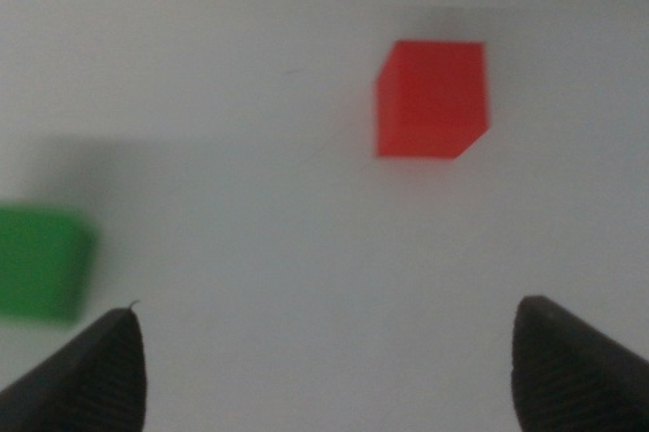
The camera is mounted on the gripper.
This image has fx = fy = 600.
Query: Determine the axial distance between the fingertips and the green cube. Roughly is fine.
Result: about 15 cm
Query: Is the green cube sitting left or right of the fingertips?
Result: left
